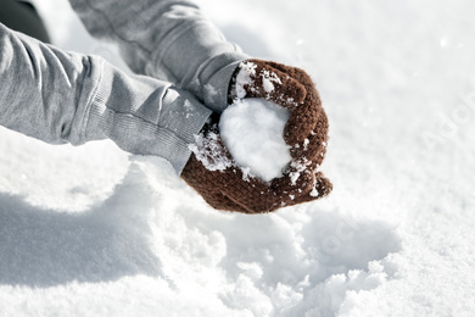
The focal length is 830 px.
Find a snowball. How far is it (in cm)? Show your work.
Location: (256, 137)
Edges: (239, 100), (275, 177)
Size in the image = sqrt((275 - 239)**2 + (177 - 100)**2) = 85 px
Actual size ~ 9.0 cm
Distance = focal length * actual size / size in the image = 830 * 9.0 / 85 = 87.9 cm
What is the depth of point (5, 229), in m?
0.924
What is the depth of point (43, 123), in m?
0.868
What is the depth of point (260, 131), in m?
0.873
